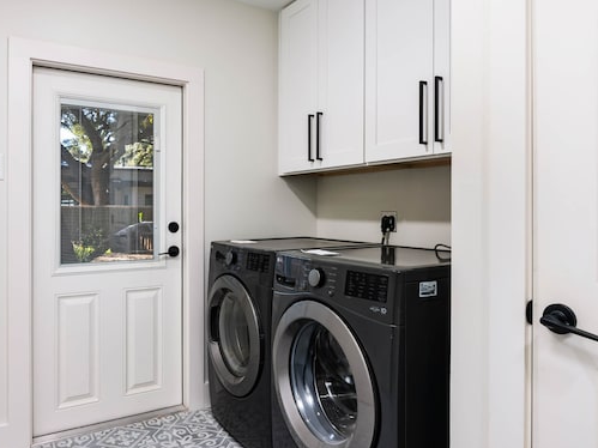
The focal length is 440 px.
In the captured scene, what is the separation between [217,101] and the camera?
8.24 ft

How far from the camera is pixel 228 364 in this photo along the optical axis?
2.23 metres

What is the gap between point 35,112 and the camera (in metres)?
2.06

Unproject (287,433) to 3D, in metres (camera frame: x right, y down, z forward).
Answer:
(-0.05, 0.82, 1.75)

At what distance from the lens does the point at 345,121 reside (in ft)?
7.18

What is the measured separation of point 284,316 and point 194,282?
87 cm

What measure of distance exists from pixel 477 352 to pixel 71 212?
1935 millimetres

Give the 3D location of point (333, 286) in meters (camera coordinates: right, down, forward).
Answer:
(0.12, 0.21, 1.53)

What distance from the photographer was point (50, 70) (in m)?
2.09

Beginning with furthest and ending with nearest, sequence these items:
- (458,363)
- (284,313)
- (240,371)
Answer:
1. (240,371)
2. (284,313)
3. (458,363)

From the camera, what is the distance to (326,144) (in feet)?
7.60

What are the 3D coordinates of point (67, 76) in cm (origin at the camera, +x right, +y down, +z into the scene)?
(-115, -74, 213)

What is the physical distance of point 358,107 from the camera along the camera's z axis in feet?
6.93

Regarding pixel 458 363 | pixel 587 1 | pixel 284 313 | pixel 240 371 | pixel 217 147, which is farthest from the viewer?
pixel 217 147

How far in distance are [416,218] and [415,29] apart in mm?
888

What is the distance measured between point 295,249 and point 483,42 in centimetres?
114

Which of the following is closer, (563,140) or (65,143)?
(563,140)

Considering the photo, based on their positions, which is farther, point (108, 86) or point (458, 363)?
point (108, 86)

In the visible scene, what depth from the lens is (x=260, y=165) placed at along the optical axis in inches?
106

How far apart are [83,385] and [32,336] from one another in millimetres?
364

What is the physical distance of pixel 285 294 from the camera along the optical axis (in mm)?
1763

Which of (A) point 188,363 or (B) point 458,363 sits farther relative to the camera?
(A) point 188,363

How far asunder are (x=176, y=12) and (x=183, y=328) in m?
1.74
